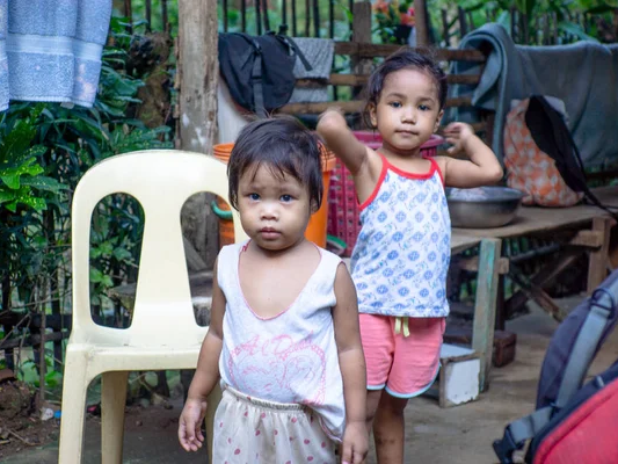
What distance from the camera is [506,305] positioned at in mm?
5381

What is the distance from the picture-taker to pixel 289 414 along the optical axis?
2.04 metres

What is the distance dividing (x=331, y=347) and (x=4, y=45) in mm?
1465

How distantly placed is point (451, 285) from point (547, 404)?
3869mm

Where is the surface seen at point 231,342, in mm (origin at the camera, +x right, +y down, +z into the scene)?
(-180, 256, 2073)

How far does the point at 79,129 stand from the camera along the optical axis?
3494mm

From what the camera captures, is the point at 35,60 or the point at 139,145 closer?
the point at 35,60

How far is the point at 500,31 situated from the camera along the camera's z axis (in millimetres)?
5121

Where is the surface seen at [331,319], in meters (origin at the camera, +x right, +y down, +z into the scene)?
(0.05, 0.20, 2.09)

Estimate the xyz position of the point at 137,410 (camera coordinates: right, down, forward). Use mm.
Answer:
(-747, 775, 3904)

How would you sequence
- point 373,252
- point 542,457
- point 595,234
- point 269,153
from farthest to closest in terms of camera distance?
point 595,234
point 373,252
point 269,153
point 542,457

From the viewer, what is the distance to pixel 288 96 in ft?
13.0

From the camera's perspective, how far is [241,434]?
204 centimetres

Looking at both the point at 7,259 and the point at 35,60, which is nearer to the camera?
the point at 35,60

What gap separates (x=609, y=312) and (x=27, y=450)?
258 cm

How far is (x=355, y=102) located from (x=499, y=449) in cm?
303

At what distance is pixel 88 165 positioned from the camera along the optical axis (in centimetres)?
358

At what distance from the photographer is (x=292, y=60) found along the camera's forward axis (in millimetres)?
4037

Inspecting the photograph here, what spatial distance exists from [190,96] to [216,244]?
647 mm

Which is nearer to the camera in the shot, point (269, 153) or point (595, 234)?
point (269, 153)

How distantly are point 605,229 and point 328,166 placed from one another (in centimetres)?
246

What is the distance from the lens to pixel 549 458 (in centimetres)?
148

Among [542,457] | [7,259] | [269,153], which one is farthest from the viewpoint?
[7,259]
